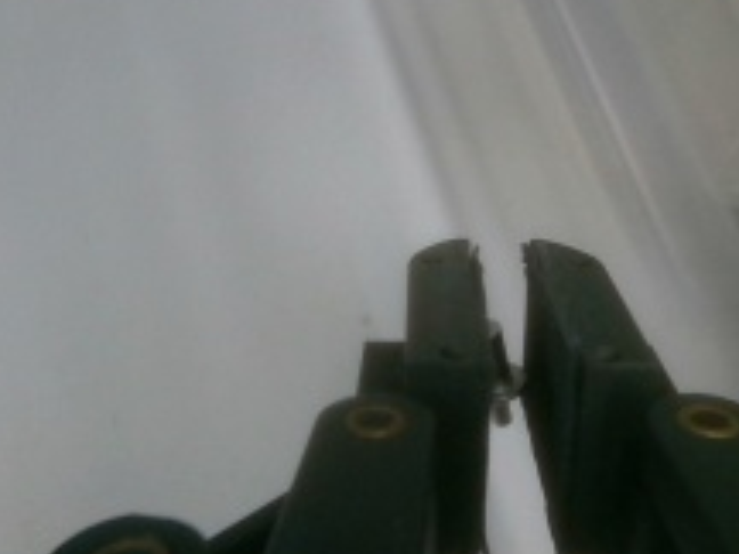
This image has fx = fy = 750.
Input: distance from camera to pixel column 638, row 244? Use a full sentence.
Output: From the viewpoint of this photo, pixel column 638, row 244 is 15.6 centimetres away.
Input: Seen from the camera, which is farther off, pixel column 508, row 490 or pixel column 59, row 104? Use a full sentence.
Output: Seen from the camera, of pixel column 508, row 490 and pixel column 59, row 104 the further one is pixel column 59, row 104.
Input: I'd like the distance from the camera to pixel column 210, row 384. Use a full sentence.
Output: The range from the camera to pixel column 210, row 384 is 15.9 centimetres.
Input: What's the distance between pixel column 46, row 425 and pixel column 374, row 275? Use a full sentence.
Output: Pixel column 374, row 275 lies at a distance from pixel column 46, row 425 of about 7.5 centimetres.
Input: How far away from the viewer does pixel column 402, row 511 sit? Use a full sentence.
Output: Judging by eye, pixel column 402, row 511 is 5.9 centimetres from the camera.
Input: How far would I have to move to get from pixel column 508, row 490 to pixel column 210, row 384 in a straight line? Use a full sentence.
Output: distance from pixel column 508, row 490 to pixel column 210, row 384 is roughly 6.5 centimetres
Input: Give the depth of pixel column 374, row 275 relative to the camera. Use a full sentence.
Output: Pixel column 374, row 275 has a depth from the camera of 16.1 centimetres.
